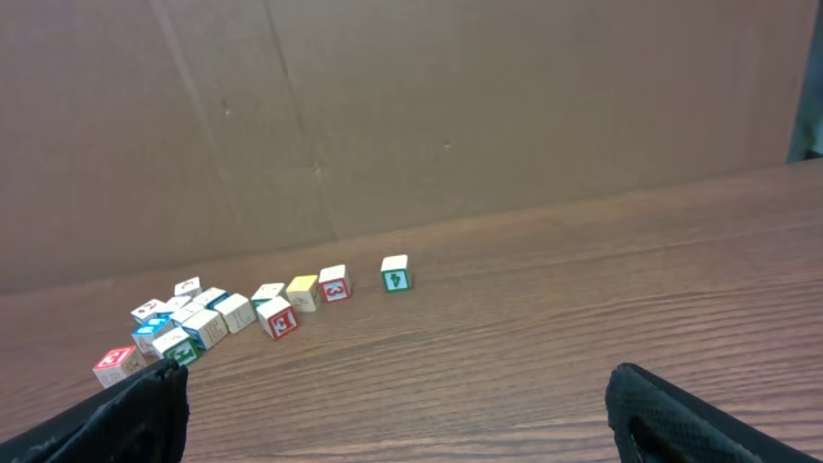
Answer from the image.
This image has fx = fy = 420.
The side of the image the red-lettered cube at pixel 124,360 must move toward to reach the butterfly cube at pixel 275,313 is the right.
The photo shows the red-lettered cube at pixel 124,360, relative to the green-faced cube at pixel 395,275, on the left.
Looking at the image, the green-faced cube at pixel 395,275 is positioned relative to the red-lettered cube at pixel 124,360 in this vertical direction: up.
